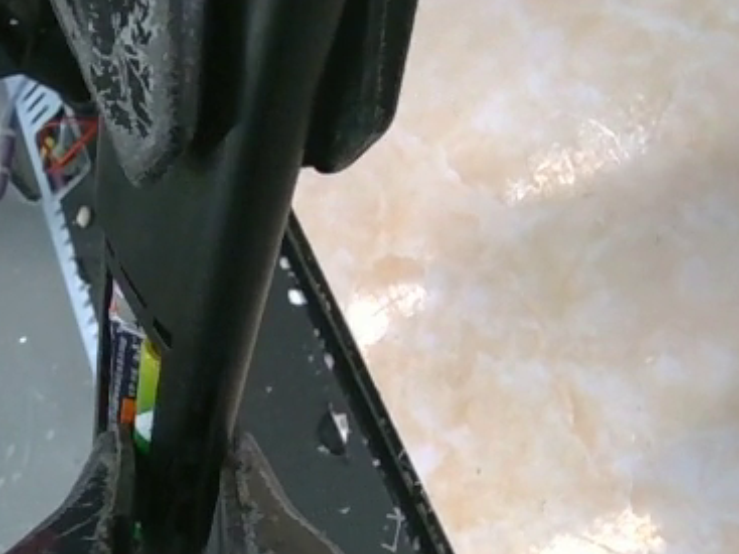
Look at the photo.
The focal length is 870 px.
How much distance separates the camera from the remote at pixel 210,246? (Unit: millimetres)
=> About 96 millimetres.
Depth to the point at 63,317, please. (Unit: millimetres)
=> About 463 millimetres.
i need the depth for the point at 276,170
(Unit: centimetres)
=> About 9.1 centimetres.
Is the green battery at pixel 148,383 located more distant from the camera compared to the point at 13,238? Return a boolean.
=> False
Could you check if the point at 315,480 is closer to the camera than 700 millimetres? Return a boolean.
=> True
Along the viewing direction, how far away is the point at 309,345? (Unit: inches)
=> About 15.2 inches.
